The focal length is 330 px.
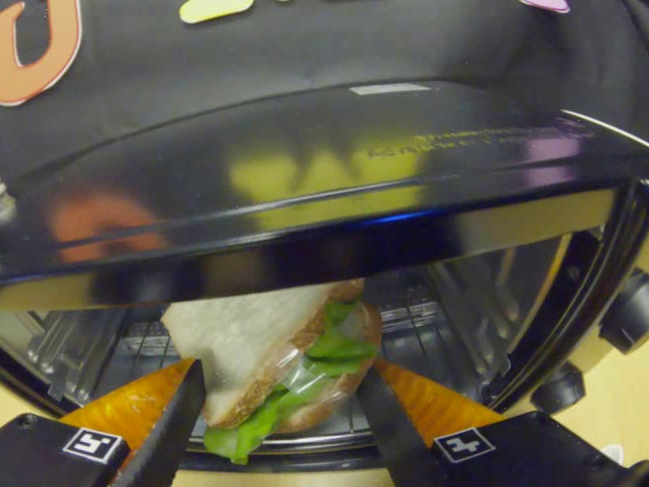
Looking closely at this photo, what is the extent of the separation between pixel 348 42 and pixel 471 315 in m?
0.441

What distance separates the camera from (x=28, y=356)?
0.353 feet

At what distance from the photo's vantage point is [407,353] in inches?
7.92

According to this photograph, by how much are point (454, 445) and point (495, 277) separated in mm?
100

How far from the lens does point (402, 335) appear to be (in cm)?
21.2

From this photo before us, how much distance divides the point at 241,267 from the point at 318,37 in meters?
0.469

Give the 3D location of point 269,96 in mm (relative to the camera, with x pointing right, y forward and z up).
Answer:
(-73, 427, 245)

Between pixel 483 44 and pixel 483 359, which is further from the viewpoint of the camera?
pixel 483 44

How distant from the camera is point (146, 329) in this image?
8.81 inches

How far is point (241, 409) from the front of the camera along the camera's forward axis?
114 millimetres

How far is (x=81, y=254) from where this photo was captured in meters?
0.071

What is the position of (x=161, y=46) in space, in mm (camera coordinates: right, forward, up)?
(-230, 356, 342)

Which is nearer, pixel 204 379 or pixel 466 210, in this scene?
pixel 466 210

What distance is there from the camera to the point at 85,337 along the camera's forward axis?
0.161m

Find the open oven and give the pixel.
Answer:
(287,202)

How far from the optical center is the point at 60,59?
1.032 ft

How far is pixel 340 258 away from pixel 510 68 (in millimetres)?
607

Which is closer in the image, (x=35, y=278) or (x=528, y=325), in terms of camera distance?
(x=35, y=278)
